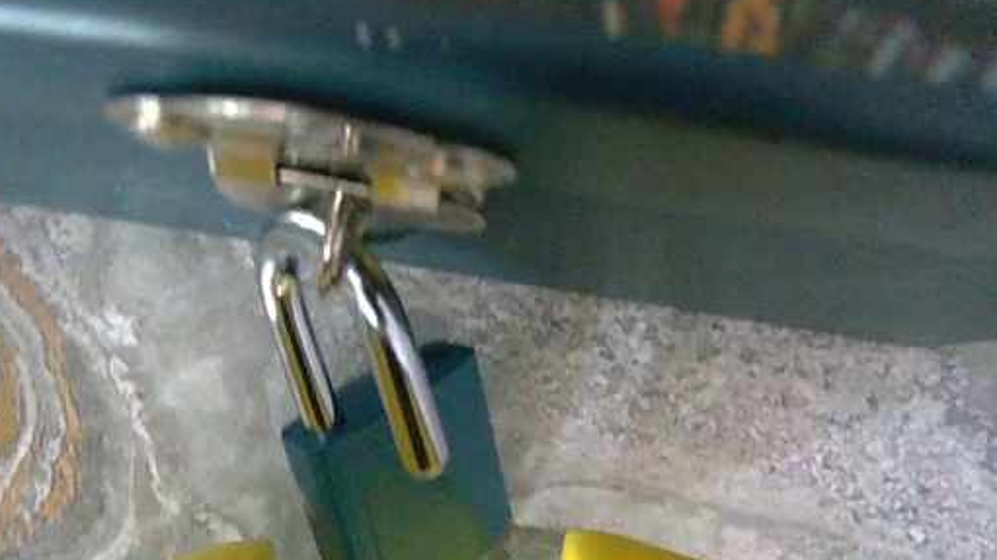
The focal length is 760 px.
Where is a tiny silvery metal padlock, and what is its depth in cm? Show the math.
Location: (395, 461)
Endpoints: (284, 439), (484, 394)
Apparent size = √((484 − 284)² + (439 − 394)²) = 205 px
True size ≈ 2.4 cm
Distance = focal length × true size / apparent size = 760 × 2.4 / 205 = 8.9 cm
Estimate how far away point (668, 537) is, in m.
0.10
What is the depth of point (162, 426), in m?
0.10
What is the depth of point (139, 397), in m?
0.10
